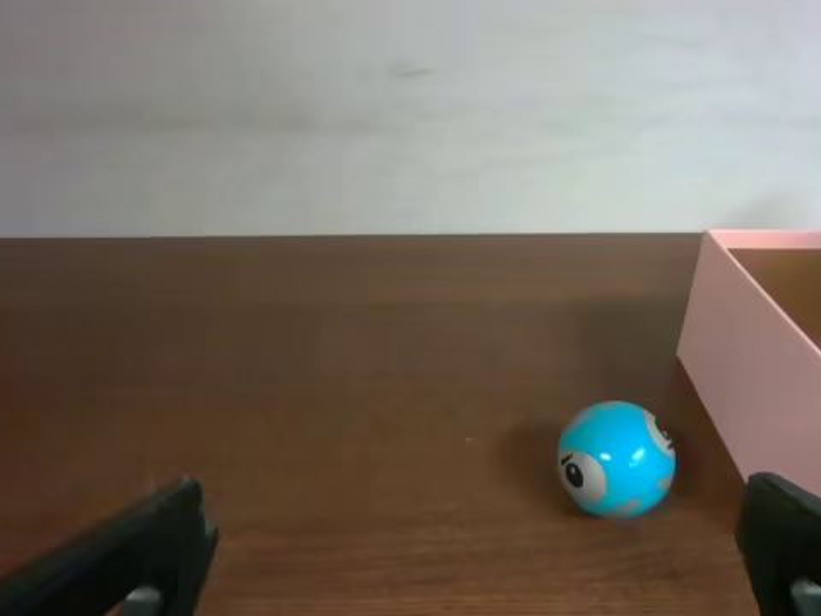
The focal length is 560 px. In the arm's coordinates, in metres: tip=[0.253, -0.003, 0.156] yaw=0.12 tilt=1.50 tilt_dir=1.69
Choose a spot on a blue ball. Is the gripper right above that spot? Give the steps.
Blue ball: pixel (618, 456)
Spot straight below the gripper: below the picture
Offset right in the picture ≈ 0.067 m
Offset up in the picture ≈ 0.129 m
Picture right, in the arm's axes = (cos(yaw), sin(yaw)) = (cos(0.12), sin(0.12)) = (0.993, 0.120)
Picture up, in the arm's axes = (-sin(yaw), cos(yaw)) = (-0.120, 0.993)
Move = offset right · picture right + offset up · picture up = 0.067 · (0.993, 0.120) + 0.129 · (-0.120, 0.993) = (0.051, 0.136) m
Goal = tip + move = (0.253, -0.003) + (0.051, 0.136) = (0.304, 0.133) m
Distance to move = √(0.051² + 0.136²) = 0.145 m
Lined up (within 0.02 m)? 0.145 ≥ 0.02, so no
